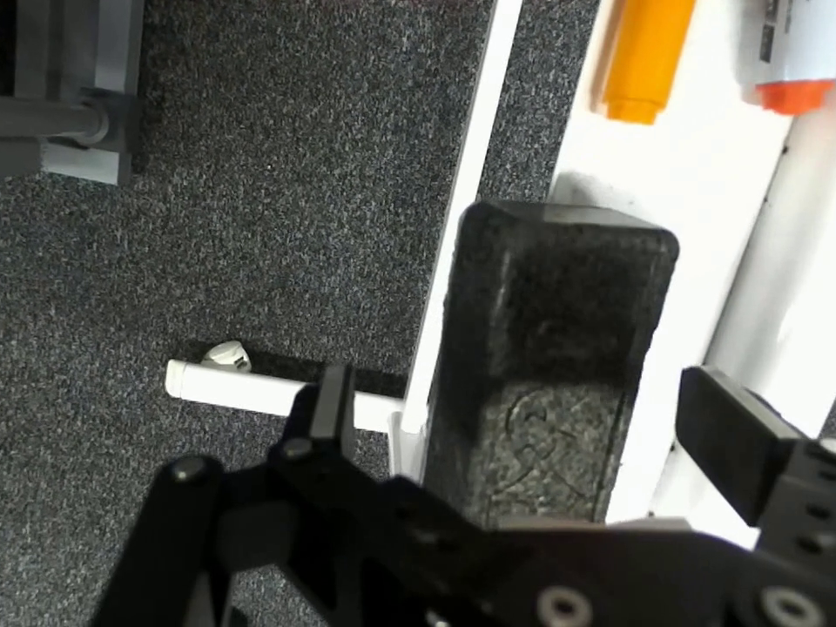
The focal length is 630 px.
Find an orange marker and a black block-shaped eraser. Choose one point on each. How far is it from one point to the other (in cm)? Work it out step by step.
Orange marker: pixel (644, 62), depth ≈ 16.7 cm
Black block-shaped eraser: pixel (544, 348), depth ≈ 16.1 cm
Gap in the image plane ≈ 8.0 cm
Depth gap = 16.7 − 16.1 = 0.6 cm
Total distance = √(gap in the image plane² + depth gap²) = √(8.0² + 0.6²) = 8.0 cm
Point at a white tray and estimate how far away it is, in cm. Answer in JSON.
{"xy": [615, 173], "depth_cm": 18.5}
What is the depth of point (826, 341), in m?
0.184
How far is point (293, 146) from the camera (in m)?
0.863
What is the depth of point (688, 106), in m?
0.181
